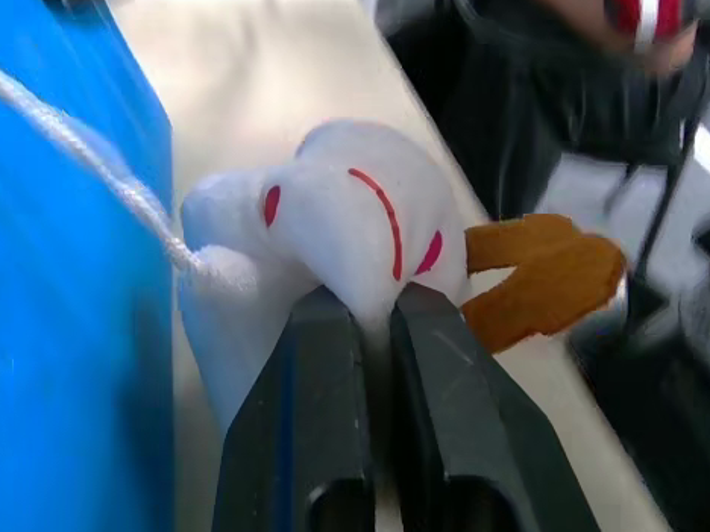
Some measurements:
From the viewpoint of this photo, the white plush toy at column 336, row 217 is 8cm away.
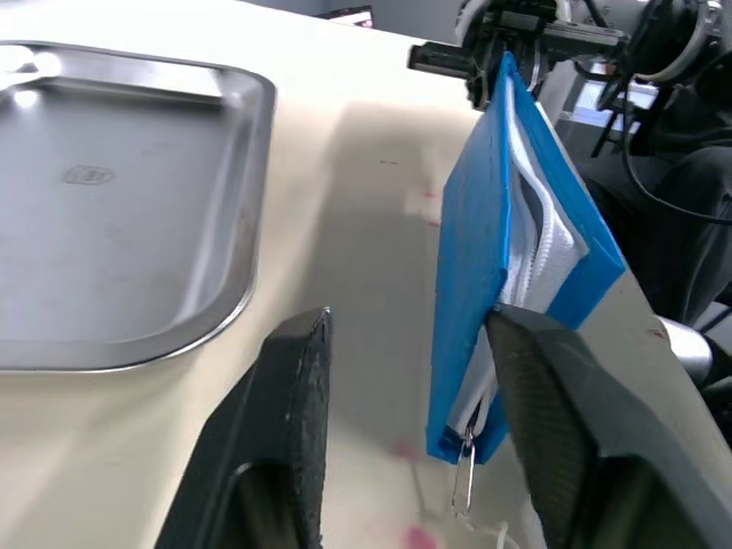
From the viewpoint of this photo, pixel column 169, row 61 is 34cm away.
